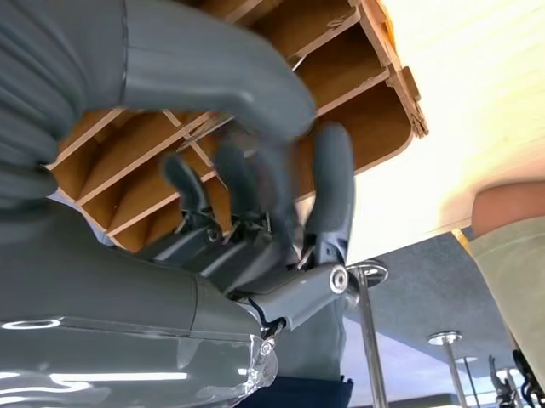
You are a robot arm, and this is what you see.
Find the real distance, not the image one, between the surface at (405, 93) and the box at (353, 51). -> ~3.5 centimeters.
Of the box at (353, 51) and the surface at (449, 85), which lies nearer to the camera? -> The box at (353, 51).
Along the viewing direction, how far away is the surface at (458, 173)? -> ~38.9 centimeters.
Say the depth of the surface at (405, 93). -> ~15.6 centimeters.
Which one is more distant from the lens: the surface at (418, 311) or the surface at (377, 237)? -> The surface at (418, 311).
